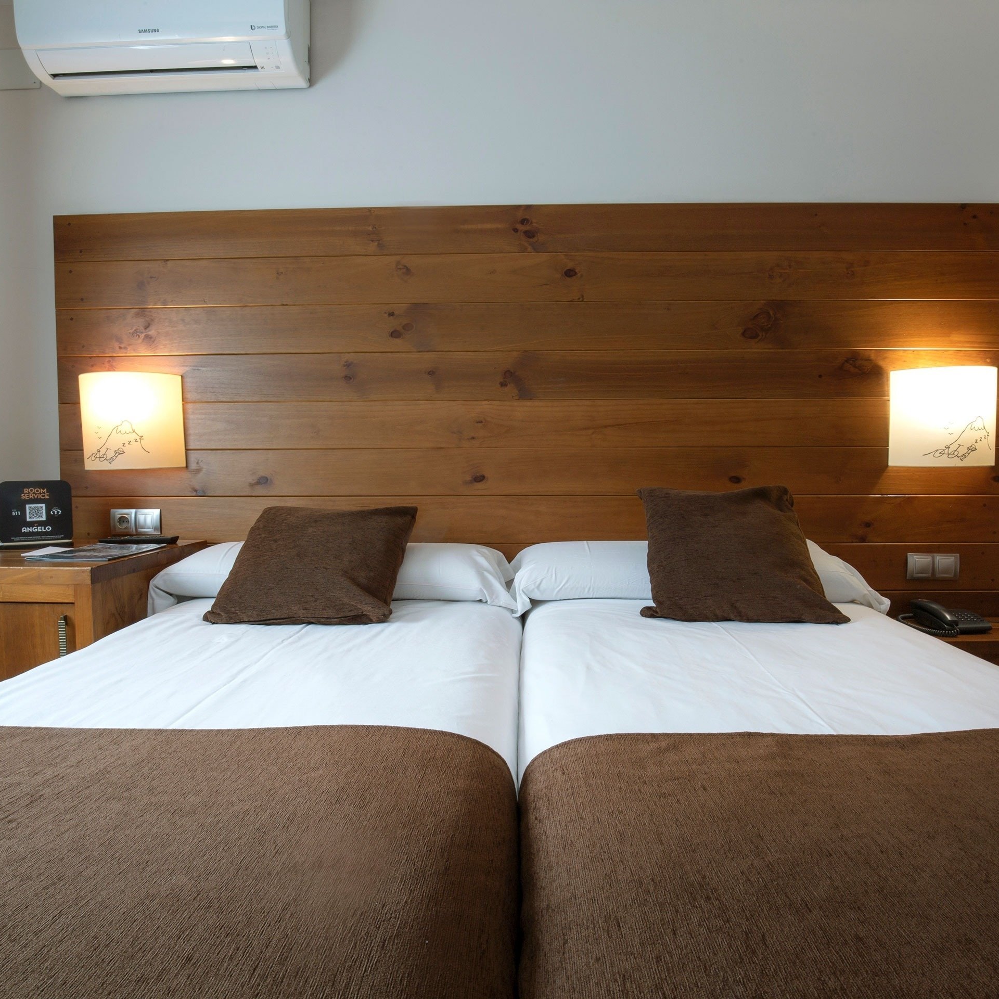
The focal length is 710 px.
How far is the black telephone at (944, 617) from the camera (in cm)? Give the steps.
Edges: (911, 608), (991, 629)
Physical size parallel to the image plane ≈ 23.1 cm
Size in the image = √((991 − 911)² + (629 − 608)²) = 83 px
Distance from the camera = focal length × physical size / size in the image = 710 × 23.1 / 83 = 197.6 cm
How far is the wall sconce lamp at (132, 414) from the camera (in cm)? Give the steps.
Edges: (81, 420), (183, 420)
Physical size parallel to the image plane ≈ 30.8 cm
Size in the image = 183 − 81 = 102 px
Distance from the camera = focal length × physical size / size in the image = 710 × 30.8 / 102 = 214.4 cm
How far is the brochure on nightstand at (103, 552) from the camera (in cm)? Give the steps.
Edges: (27, 552), (152, 551)
Physical size parallel to the image plane ≈ 34.3 cm
Size in the image = √((152 − 27)² + (552 − 551)²) = 125 px
Distance from the camera = focal length × physical size / size in the image = 710 × 34.3 / 125 = 194.8 cm
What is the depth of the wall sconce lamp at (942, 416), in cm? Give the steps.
Edges: (889, 414), (996, 414)
Physical size parallel to the image plane ≈ 30.8 cm
Size in the image = 996 − 889 = 107 px
Distance from the camera = focal length × physical size / size in the image = 710 × 30.8 / 107 = 204.4 cm
